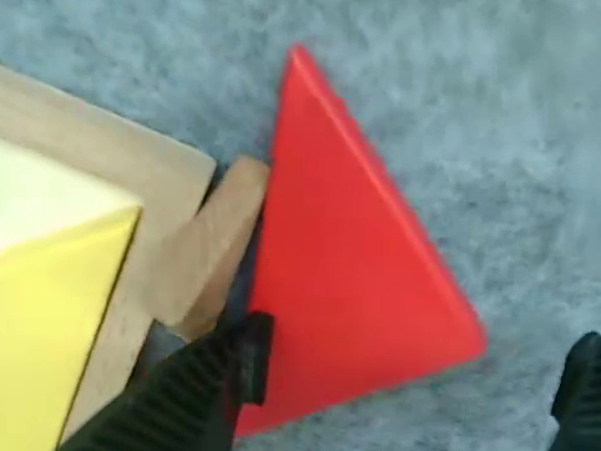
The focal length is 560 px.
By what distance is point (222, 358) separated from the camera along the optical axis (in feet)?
0.341

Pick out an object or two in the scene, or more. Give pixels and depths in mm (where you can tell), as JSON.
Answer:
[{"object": "red triangle", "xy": [348, 253]}, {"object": "tan block", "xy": [217, 243], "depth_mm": 101}]

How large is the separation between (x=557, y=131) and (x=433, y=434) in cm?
7.3

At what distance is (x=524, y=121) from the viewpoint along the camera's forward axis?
9.0 centimetres

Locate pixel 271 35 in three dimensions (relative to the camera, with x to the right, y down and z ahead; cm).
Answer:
(-0.4, -2.9, 8.6)

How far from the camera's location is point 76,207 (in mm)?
98

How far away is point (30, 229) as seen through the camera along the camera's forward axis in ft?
0.331

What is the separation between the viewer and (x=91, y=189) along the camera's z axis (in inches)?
3.80

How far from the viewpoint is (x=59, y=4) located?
0.280ft

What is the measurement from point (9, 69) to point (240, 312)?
6.2 centimetres

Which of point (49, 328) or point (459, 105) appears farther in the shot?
point (49, 328)

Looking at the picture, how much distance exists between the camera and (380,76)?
0.088m

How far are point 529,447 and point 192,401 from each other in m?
0.080

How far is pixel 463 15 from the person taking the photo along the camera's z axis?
0.274 ft

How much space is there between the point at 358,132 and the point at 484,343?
0.047 metres

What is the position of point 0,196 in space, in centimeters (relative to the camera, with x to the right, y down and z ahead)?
(-5.2, -0.5, 9.9)

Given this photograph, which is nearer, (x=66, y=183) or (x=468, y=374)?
(x=66, y=183)
